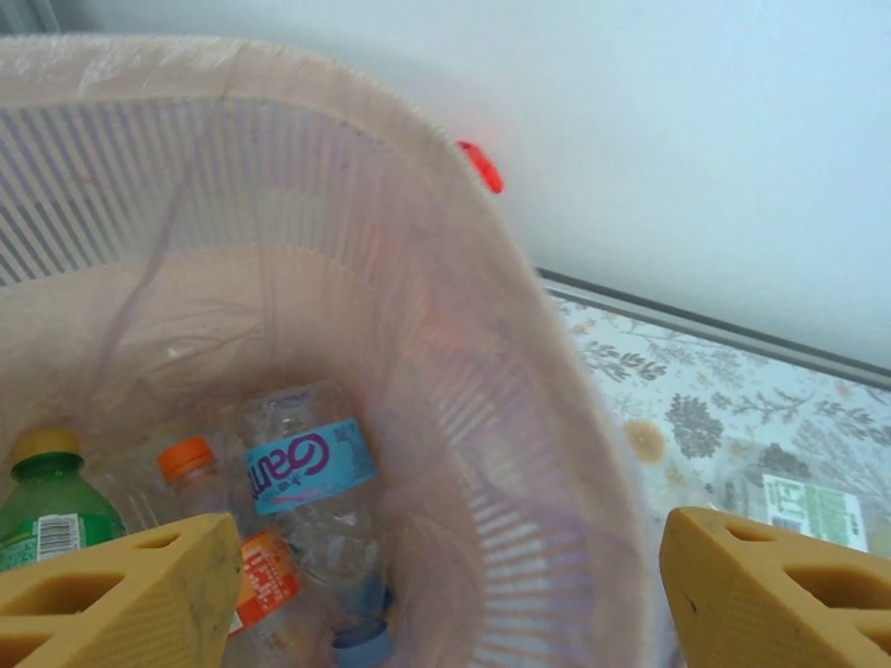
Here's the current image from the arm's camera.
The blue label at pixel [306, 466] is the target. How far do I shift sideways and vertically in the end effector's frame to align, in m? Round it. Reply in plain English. The alignment correction needed for the blue label at pixel [306, 466] in the gripper frame is 0.08 m left and 0.13 m down.
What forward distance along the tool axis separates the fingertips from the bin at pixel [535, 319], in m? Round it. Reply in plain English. Along the gripper's pointing direction, the bin at pixel [535, 319] lies ahead of the fingertips by 0.08 m.
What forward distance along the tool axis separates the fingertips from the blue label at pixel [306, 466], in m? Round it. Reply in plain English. Along the gripper's pointing direction, the blue label at pixel [306, 466] lies ahead of the fingertips by 0.18 m.
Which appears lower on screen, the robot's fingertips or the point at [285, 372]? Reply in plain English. The robot's fingertips are lower in the picture.
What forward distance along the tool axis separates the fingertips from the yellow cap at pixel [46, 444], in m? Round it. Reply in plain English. Along the gripper's pointing direction, the yellow cap at pixel [46, 444] lies ahead of the fingertips by 0.17 m.
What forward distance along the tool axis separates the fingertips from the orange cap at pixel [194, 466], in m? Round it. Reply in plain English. Along the gripper's pointing direction, the orange cap at pixel [194, 466] lies ahead of the fingertips by 0.20 m.
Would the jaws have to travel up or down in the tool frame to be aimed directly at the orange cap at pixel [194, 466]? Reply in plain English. To aim directly at the orange cap at pixel [194, 466], the end effector must shift, in its own frame, down.
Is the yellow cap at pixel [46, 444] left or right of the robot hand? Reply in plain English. The lateral correction needed for the yellow cap at pixel [46, 444] is to the left.
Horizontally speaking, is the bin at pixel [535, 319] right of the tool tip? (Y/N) Y
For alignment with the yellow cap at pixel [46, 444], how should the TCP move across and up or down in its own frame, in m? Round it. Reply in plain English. The in-plane displacement from the gripper axis to the yellow cap at pixel [46, 444] amounts to 0.22 m left and 0.11 m down.
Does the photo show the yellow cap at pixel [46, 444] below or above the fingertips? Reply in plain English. In the photo, the yellow cap at pixel [46, 444] is above the fingertips.
